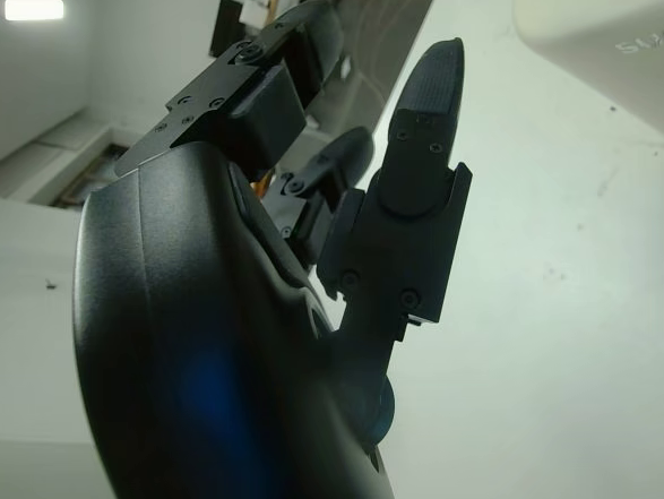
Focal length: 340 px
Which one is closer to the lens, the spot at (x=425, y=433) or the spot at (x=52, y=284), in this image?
the spot at (x=425, y=433)
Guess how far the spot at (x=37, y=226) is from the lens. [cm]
255.6 cm
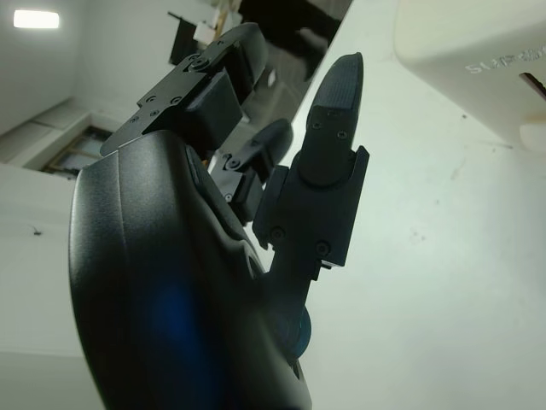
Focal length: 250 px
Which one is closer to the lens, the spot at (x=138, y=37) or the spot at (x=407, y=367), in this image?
the spot at (x=407, y=367)
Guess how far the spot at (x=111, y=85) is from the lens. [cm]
352.6 cm
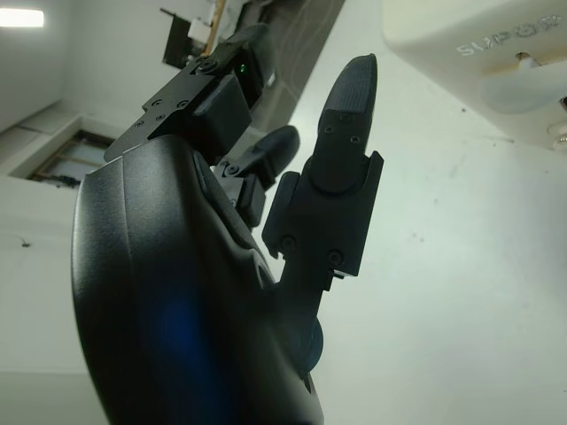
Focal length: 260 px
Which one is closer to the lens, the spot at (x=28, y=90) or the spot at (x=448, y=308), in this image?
the spot at (x=448, y=308)
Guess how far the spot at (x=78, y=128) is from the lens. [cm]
367.6 cm
